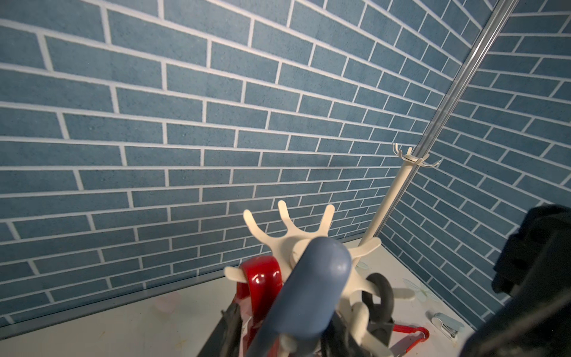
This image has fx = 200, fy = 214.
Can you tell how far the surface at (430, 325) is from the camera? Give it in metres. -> 0.579 m
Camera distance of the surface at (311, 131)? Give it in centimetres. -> 47.8 cm
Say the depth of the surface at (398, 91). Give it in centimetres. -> 54.5 cm
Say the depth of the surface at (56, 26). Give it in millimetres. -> 230 mm
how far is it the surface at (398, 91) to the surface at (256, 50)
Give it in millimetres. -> 425 mm
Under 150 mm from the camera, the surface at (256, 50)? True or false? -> false
